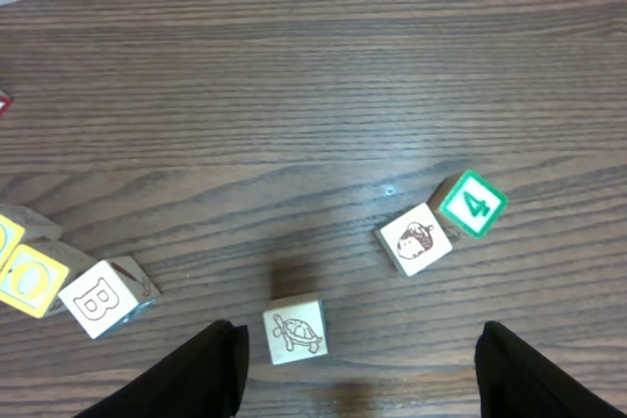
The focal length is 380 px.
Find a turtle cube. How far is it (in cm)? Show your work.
Pixel: (297, 331)
Edges: (266, 335), (324, 323)
Apparent size = √((324 - 266)² + (335 - 323)²) = 59 px
Actual size ≈ 3.1 cm
Distance = focal length × actual size / apparent size = 380 × 3.1 / 59 = 20.0 cm
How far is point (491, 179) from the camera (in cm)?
24.1
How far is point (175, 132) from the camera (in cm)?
23.0
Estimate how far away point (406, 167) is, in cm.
23.7
